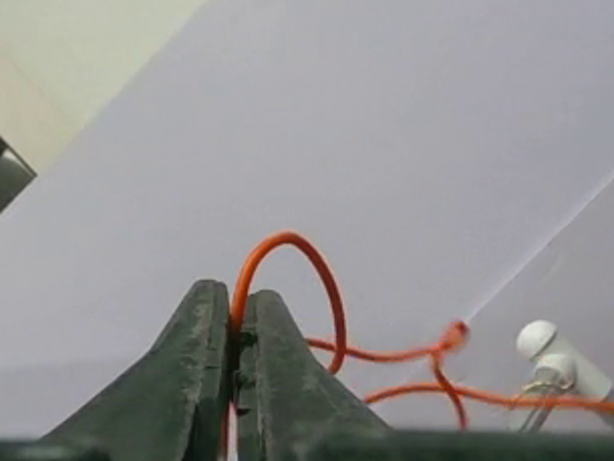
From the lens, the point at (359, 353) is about 71.9 centimeters away.
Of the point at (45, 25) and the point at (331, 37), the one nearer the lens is the point at (331, 37).
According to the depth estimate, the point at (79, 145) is 75.1 centimeters from the camera.
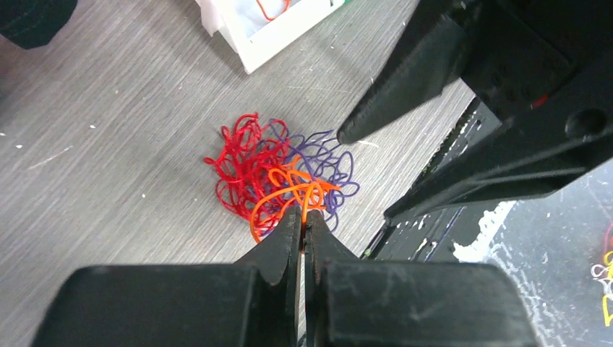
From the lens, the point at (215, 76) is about 29.8 centimeters away.
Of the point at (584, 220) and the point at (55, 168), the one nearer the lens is the point at (55, 168).
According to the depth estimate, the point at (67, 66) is 26.3 centimeters from the camera.
